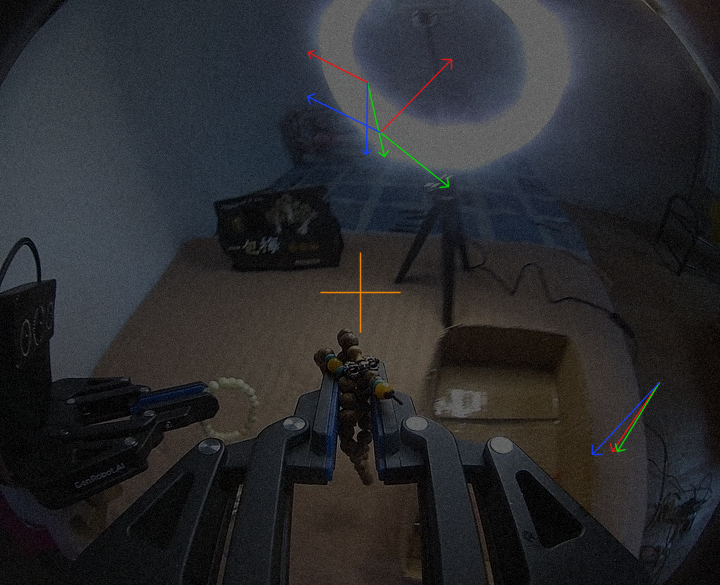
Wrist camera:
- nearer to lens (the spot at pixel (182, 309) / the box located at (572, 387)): The box located at (572, 387).
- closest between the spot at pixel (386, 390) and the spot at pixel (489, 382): The spot at pixel (386, 390).
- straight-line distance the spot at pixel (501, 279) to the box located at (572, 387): 235 millimeters.
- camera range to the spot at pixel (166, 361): 392 millimeters.
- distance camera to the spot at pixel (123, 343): 435 millimeters.
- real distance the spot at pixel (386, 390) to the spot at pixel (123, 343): 616 millimeters.
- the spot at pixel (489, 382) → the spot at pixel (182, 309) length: 548 millimeters.
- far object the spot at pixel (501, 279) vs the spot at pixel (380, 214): The spot at pixel (380, 214).
